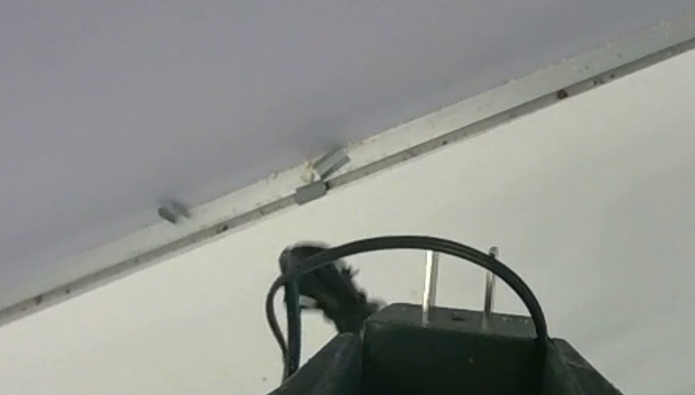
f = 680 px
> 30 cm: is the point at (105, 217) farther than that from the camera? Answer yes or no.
Yes.
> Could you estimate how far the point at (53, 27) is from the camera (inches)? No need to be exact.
It's 15 in away.
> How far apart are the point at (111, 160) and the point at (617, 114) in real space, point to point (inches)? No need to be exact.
Just about 13 in.
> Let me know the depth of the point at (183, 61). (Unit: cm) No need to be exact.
About 40 cm from the camera.
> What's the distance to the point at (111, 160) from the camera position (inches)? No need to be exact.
18 in from the camera.
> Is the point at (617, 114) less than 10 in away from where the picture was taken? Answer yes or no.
No.
